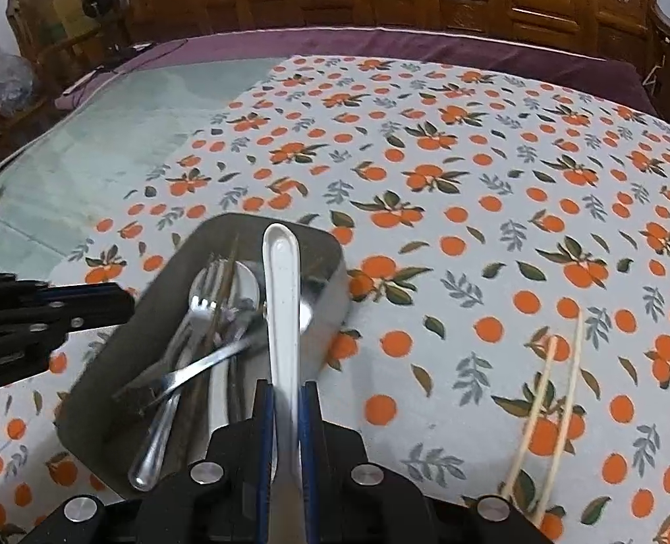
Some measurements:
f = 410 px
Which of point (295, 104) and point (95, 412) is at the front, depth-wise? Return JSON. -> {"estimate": "point (95, 412)"}
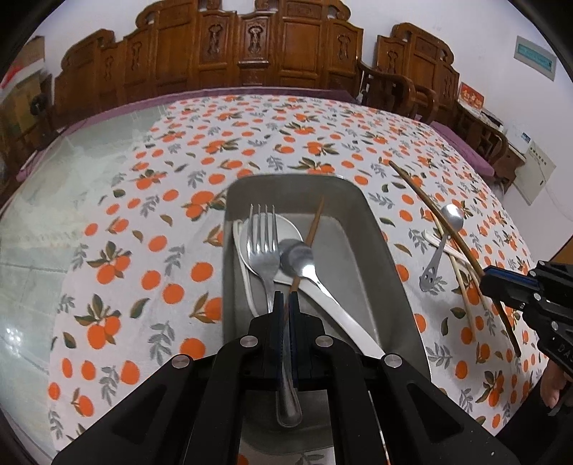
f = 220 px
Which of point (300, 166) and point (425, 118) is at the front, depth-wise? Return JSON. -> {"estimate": "point (300, 166)"}
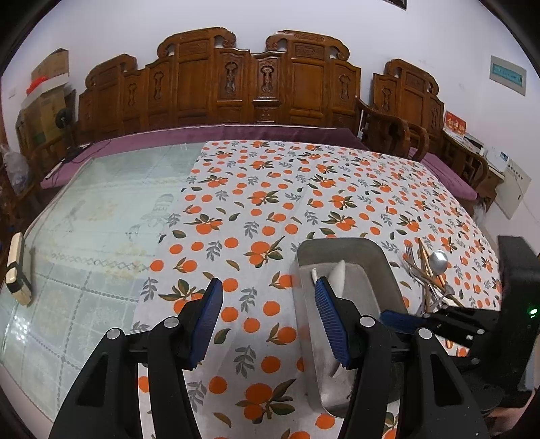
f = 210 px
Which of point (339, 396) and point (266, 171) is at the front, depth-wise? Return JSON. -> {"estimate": "point (339, 396)"}
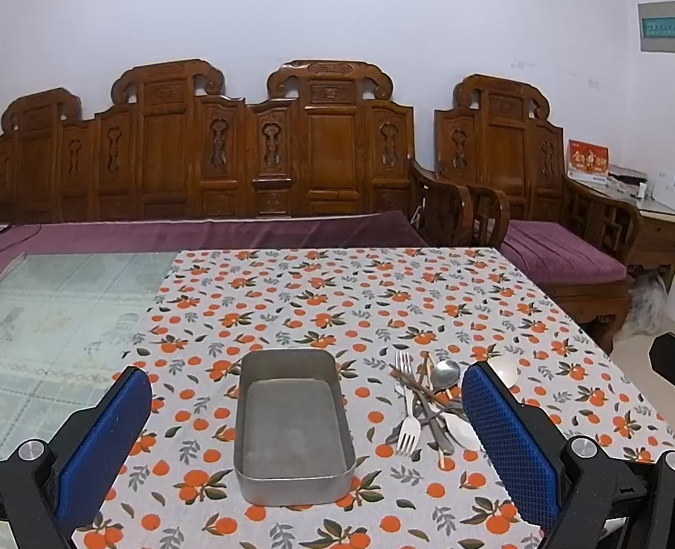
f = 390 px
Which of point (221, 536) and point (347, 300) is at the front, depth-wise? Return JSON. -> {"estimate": "point (221, 536)"}
